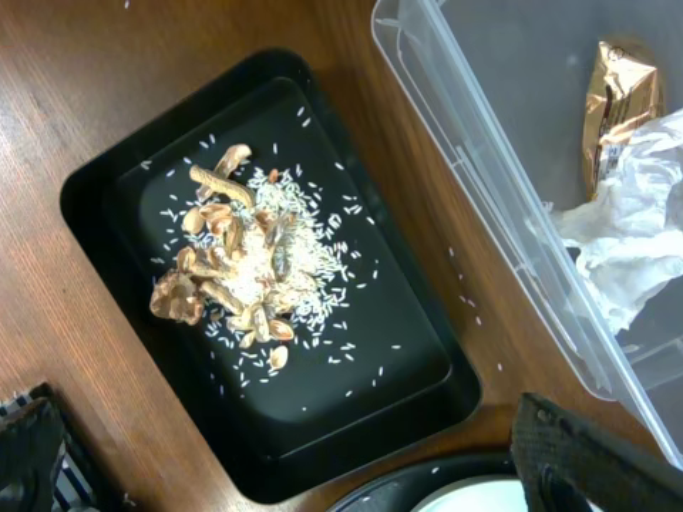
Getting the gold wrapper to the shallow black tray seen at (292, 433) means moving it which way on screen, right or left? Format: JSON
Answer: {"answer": "left"}
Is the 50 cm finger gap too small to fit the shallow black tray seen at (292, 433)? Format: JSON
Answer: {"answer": false}
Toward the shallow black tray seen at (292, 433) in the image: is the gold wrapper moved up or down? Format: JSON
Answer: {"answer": "down"}
